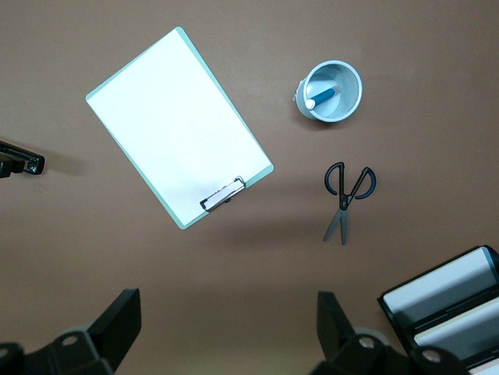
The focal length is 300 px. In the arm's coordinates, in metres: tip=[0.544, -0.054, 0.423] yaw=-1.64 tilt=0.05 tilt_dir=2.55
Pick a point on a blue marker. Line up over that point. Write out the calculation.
Blue marker: pixel (328, 94)
Spot straight below the gripper: (248, 185)
Error right in the picture ≈ 0.134 m
Error up in the picture ≈ 0.160 m
Picture right, in the arm's axes = (cos(yaw), sin(yaw)) = (cos(-1.64), sin(-1.64)) = (-0.069, -0.998)
Picture up, in the arm's axes = (-sin(yaw), cos(yaw)) = (0.998, -0.069)
Move = error right · picture right + error up · picture up = 0.134 · (-0.069, -0.998) + 0.160 · (0.998, -0.069) = (0.150, -0.145) m
Target = tip + move = (0.544, -0.054) + (0.150, -0.145) = (0.694, -0.199) m
Distance to move = √(0.150² + (-0.145)²) = 0.209 m
Already lined up (within 0.02 m)? 0.209 ≥ 0.02, so no
